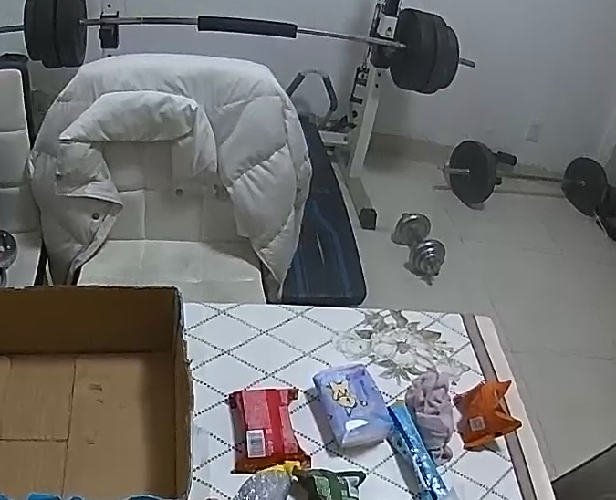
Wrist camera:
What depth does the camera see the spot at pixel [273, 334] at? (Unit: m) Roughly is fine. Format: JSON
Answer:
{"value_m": 0.71}
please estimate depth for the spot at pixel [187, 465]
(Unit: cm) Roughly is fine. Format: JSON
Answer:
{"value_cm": 45}
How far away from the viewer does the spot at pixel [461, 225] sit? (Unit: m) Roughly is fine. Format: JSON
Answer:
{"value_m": 2.34}
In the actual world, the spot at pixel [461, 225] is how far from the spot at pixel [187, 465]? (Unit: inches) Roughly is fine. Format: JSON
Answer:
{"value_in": 81}
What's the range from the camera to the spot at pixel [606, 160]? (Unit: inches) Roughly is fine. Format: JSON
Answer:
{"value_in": 110}
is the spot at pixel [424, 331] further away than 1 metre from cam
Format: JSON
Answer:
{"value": false}
